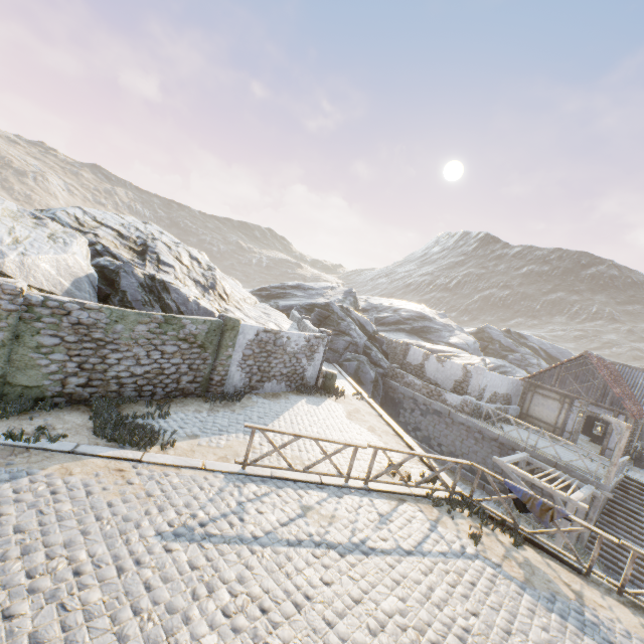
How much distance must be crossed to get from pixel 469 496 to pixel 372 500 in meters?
3.42

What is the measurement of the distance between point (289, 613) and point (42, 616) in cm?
330

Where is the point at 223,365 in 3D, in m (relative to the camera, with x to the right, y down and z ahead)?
(-3.81, 1.70, 12.50)

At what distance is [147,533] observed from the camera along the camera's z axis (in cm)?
576

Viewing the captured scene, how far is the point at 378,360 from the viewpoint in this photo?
85.4ft

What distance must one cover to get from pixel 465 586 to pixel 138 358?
10.4m

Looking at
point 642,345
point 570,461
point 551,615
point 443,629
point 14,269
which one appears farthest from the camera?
point 642,345

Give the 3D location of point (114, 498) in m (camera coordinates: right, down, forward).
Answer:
(-4.09, 3.47, 6.34)

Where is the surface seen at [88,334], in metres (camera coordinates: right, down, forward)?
(-6.64, 0.36, 9.13)

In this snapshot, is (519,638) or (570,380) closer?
(519,638)

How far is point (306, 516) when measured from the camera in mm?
7320

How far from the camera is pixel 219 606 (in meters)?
4.86

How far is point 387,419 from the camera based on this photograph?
50.2ft

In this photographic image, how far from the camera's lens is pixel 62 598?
4.40 meters

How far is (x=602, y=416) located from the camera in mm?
16062

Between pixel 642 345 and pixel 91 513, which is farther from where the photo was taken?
pixel 642 345

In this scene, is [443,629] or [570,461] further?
[570,461]

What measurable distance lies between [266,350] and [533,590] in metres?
11.0

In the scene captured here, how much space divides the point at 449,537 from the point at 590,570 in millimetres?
3544

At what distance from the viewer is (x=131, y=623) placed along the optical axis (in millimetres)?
4328

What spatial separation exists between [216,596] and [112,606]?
4.66 ft

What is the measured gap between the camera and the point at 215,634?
14.7 ft

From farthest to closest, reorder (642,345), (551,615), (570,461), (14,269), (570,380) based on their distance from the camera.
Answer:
(642,345) > (570,380) > (570,461) > (14,269) > (551,615)
